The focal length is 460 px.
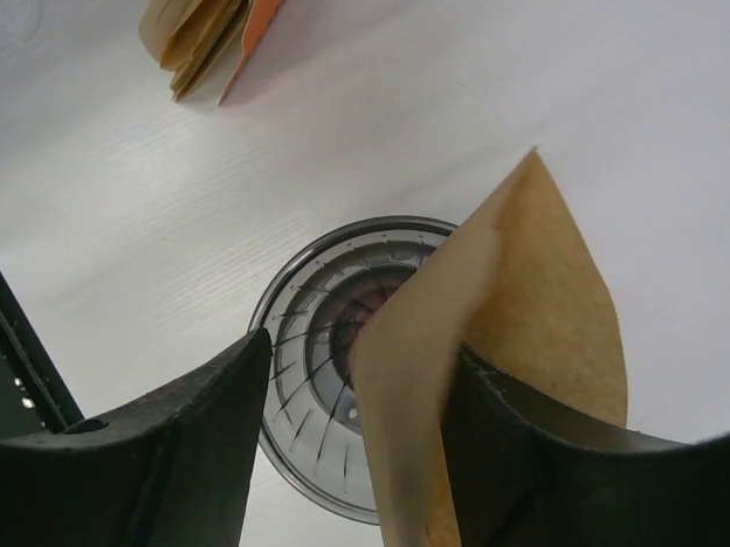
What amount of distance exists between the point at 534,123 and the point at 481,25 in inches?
3.28

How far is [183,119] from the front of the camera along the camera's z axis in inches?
13.53

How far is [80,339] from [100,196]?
11.3cm

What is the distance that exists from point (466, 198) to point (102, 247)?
0.928ft

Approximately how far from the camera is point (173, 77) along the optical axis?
32.8 cm

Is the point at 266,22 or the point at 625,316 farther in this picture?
the point at 625,316

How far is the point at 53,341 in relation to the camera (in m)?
0.356

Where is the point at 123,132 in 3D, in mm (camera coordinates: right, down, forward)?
(-183, -107, 343)

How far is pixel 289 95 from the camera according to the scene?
34.4 centimetres

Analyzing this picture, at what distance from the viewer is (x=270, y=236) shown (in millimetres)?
352

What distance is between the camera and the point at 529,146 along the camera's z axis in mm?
351

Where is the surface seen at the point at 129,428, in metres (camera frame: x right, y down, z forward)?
(-0.037, 0.025, 0.072)

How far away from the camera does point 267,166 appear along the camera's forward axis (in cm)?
34.8

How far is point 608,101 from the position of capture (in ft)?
1.145

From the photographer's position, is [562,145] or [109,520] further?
[562,145]

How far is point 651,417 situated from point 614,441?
37.5 cm

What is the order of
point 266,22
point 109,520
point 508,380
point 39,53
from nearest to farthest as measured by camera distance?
point 109,520, point 508,380, point 266,22, point 39,53

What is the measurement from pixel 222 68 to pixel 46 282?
21.4cm

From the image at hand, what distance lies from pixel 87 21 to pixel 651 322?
490 mm

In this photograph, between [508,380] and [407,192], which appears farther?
[407,192]

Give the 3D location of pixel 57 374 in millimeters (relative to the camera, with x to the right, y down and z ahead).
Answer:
(-244, 80, 358)

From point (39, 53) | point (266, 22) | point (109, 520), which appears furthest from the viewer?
point (39, 53)

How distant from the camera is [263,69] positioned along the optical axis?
1.122ft
